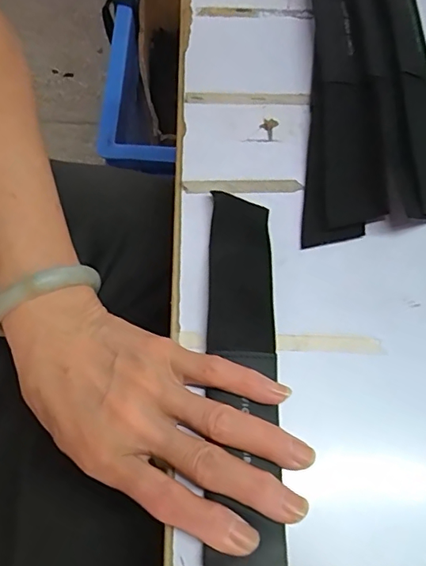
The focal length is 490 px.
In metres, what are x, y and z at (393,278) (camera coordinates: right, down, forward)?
(0.107, -0.003, 0.300)

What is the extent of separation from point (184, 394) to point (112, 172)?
237mm

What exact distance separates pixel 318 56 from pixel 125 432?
282 mm

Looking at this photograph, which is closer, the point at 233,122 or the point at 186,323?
the point at 186,323

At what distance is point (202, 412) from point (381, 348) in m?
0.112

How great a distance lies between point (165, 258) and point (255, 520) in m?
0.170

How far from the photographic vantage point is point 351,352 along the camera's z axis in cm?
28.2

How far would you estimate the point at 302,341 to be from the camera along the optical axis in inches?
11.12

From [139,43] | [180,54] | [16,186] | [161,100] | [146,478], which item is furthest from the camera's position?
[161,100]

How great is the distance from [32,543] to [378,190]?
0.965 feet

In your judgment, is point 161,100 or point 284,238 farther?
point 161,100

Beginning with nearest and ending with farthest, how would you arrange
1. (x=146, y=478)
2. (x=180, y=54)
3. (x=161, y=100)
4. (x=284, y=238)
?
(x=146, y=478) → (x=284, y=238) → (x=180, y=54) → (x=161, y=100)

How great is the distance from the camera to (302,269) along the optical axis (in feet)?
0.991

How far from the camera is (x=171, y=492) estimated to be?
0.231m

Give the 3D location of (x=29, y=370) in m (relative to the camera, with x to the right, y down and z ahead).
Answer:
(-0.099, 0.047, 0.259)

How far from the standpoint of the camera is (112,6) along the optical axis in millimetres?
755

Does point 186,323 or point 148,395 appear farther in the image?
point 186,323

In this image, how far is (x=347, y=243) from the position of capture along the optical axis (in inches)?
12.07

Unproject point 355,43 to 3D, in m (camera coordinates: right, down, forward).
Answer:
(0.095, -0.162, 0.334)

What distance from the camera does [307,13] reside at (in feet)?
1.208

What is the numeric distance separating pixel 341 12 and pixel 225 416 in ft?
0.956

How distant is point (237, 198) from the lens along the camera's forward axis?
314 mm

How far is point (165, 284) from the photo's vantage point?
342 millimetres
